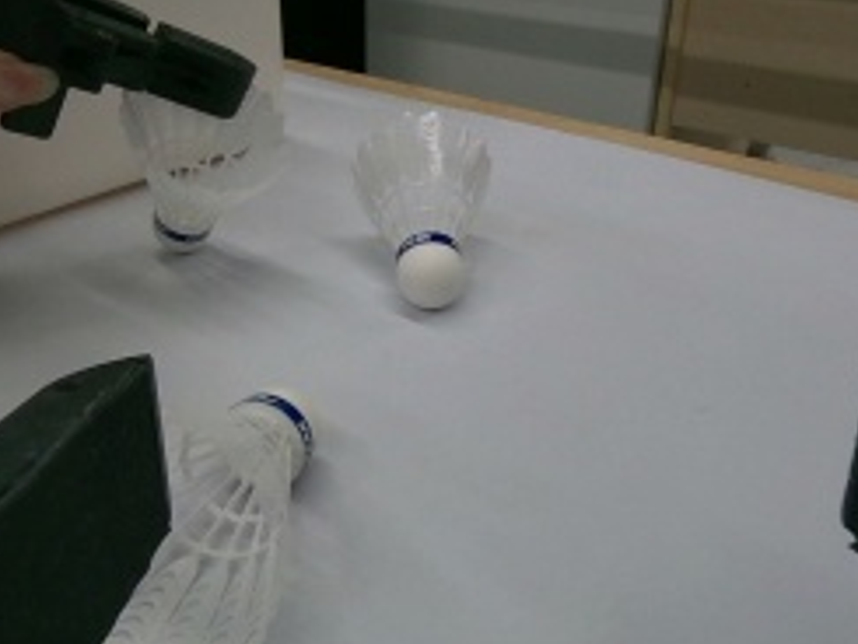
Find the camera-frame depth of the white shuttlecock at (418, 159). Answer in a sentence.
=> I'd estimate 30.7 centimeters.
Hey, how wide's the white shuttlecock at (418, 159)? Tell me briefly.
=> Approximately 4.7 centimeters.
